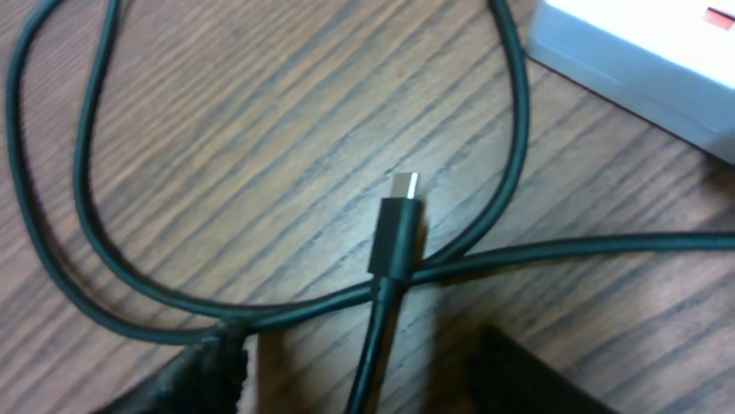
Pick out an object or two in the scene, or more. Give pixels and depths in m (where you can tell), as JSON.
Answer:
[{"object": "desk", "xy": [230, 137], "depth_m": 0.130}, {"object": "cable", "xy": [504, 259]}]

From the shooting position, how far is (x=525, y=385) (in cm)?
6.7

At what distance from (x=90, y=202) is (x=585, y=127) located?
0.17 meters

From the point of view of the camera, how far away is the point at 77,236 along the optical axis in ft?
0.45

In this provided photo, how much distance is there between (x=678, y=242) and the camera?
0.09 m

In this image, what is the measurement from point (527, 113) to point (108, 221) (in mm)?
146

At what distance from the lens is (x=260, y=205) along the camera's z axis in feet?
0.40

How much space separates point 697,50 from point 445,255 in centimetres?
7.0

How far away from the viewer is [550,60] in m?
0.10

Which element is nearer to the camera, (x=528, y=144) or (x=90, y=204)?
(x=528, y=144)

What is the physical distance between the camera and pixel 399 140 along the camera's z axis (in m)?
0.12

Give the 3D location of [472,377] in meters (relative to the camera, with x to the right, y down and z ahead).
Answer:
(0.028, 0.045, 0.097)

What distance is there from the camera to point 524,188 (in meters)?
0.10

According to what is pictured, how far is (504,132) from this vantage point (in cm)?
11.0

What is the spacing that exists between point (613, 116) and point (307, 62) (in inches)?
3.82

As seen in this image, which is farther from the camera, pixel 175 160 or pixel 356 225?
pixel 175 160

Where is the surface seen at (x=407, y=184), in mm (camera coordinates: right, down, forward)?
(12, -6, 108)
